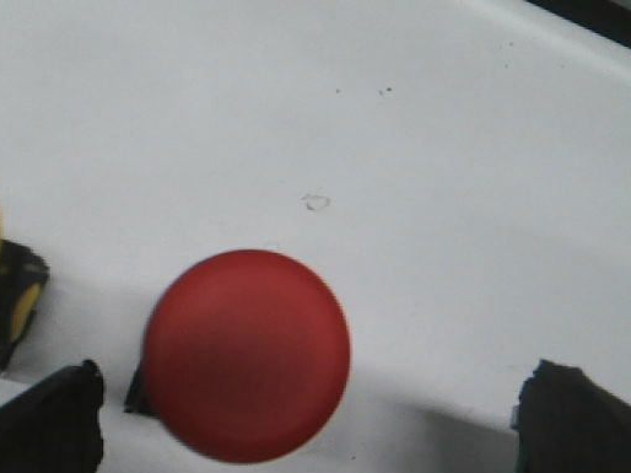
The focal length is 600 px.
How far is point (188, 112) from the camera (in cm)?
19.8
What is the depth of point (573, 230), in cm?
23.0
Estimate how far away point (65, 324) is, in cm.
17.2
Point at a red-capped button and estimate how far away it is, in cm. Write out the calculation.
Pixel: (247, 350)
Edges: (199, 451), (294, 261)
Span in the image = sqrt((294 - 199)**2 + (451 - 261)**2) = 212 px
Real span ~ 3.9 cm
Distance = focal length * real span / span in the image = 600 * 3.9 / 212 = 11.0 cm
